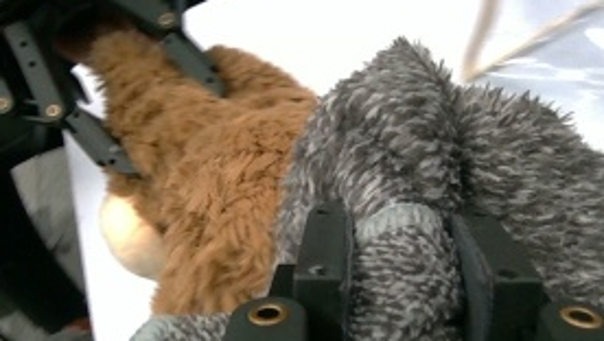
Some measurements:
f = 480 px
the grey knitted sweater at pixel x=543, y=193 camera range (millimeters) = 109
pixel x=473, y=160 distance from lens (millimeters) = 119
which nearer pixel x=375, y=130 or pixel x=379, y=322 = pixel x=379, y=322
